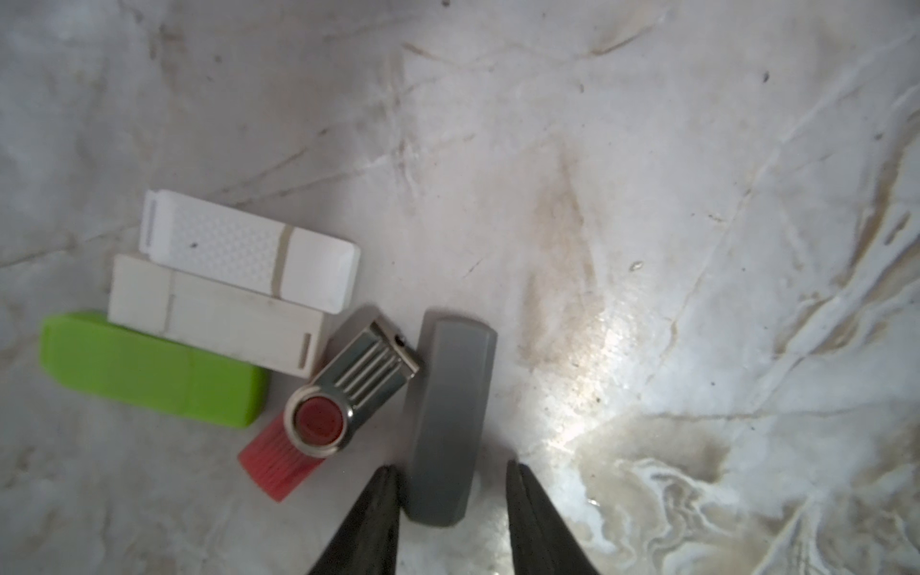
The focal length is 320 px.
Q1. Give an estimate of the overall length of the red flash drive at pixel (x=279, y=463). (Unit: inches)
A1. 2.0 inches.

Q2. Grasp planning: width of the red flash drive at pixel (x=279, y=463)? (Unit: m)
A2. 0.016 meters.

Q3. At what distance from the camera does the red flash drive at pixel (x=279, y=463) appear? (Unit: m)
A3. 0.082 meters.

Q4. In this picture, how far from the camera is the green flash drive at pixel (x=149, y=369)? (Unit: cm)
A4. 7.8 centimeters.

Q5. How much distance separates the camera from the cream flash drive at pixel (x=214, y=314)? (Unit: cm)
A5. 7.7 centimeters.

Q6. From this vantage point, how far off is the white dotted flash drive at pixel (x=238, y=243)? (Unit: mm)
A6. 76 millimeters.

